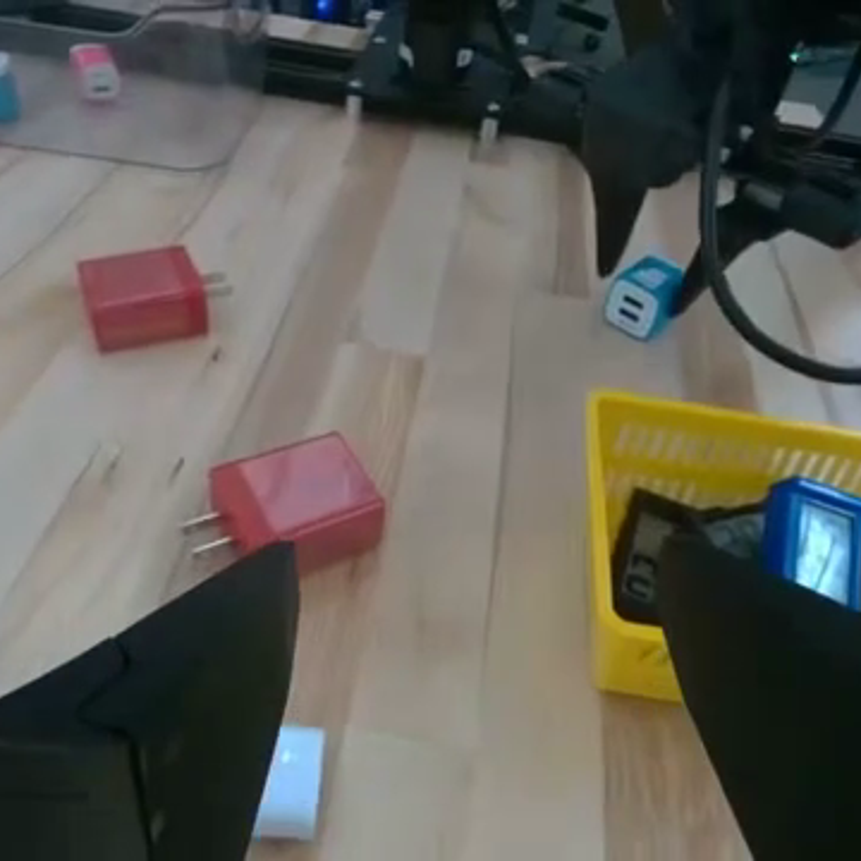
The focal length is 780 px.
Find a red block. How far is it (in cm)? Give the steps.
Pixel: (144, 285)
Edges: (86, 307), (204, 288)
Size in the image = √((204 - 86)² + (307 - 288)²) = 120 px
Real size ≈ 5.6 cm
Distance from the camera = focal length · real size / size in the image = 780 · 5.6 / 120 = 36.4 cm
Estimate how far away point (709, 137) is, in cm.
32.3
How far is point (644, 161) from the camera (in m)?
0.331
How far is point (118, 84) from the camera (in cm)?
48.8
